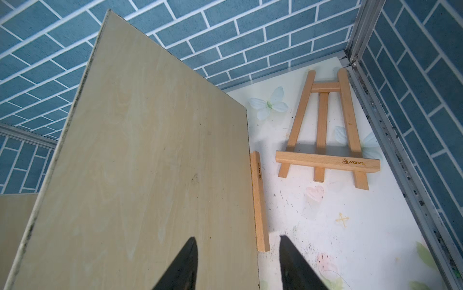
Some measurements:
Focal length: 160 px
fingertips to the ledge strip, forward component along the gripper's pointing direction only? Use a full sentence. Along the gripper's pointing direction, the ledge strip lies ahead of the fingertips by 19.9 centimetres.
What lateral offset separates the ledge strip from the gripper's fingertips? Use a full sentence. Laterally, the ledge strip lies away from the gripper tips by 5.3 centimetres right.
